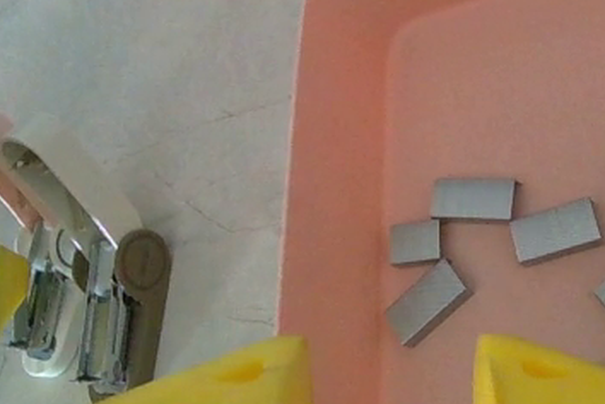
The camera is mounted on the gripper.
vertical error from the tool axis to the tray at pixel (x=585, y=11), wrist view (cm; count down as positive): -0.9
the tray sideways correction (cm; positive means right): +6.3
forward reach from fingertips to the tray (cm): 13.6
